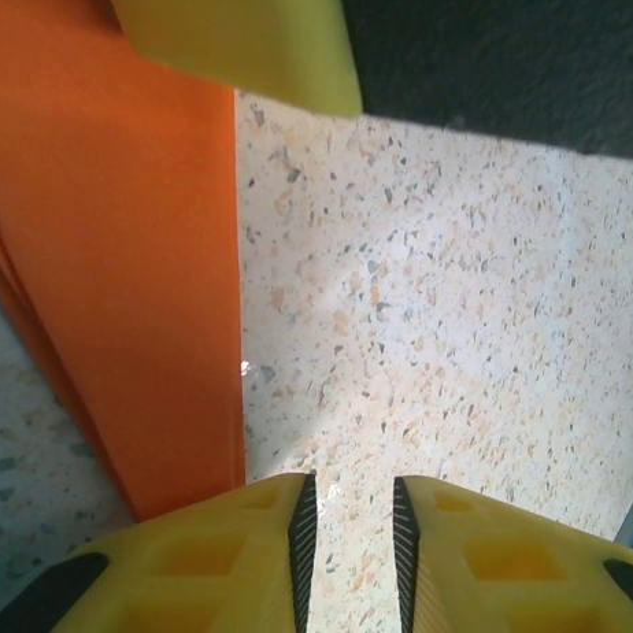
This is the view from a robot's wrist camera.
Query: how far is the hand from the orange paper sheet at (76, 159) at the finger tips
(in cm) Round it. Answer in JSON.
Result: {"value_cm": 7}
